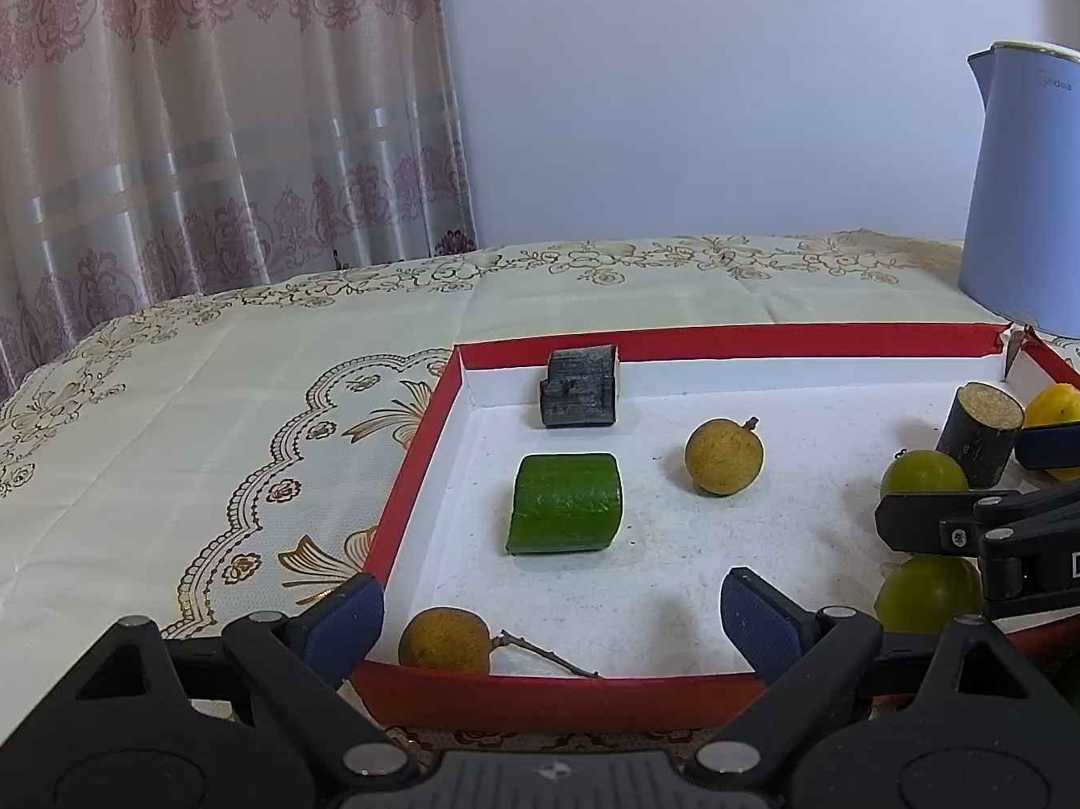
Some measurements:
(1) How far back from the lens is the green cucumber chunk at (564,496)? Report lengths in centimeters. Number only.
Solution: 19.6
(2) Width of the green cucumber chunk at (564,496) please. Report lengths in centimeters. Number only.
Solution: 3.5
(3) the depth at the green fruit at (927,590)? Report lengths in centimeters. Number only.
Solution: 14.5
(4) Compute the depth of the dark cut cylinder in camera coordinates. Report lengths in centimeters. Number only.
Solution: 20.1
